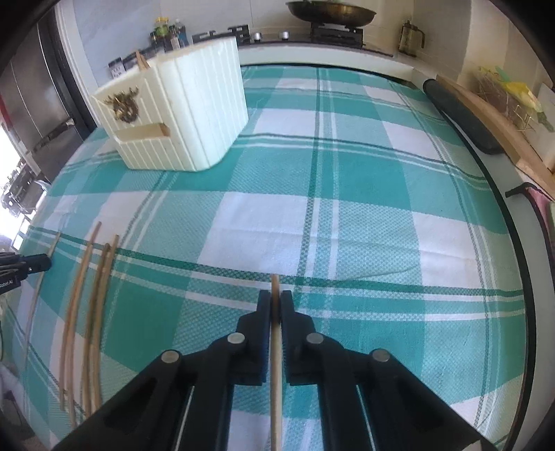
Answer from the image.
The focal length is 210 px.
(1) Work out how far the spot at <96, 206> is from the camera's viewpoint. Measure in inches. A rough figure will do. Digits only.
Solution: 8
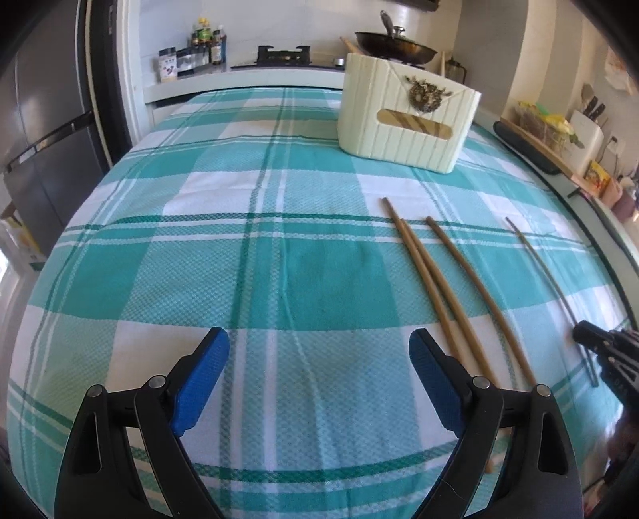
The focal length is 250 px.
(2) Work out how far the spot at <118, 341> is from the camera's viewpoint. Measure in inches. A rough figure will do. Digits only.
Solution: 4
